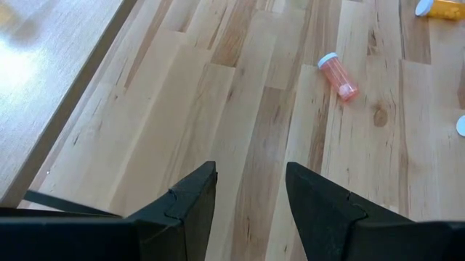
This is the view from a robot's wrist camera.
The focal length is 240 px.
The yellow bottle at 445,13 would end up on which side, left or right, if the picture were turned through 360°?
right
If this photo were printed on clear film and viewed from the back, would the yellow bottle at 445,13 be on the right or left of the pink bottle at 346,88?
left
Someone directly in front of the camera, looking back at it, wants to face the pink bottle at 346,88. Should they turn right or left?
left
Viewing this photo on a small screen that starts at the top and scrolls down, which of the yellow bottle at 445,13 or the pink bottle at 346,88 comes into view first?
the yellow bottle
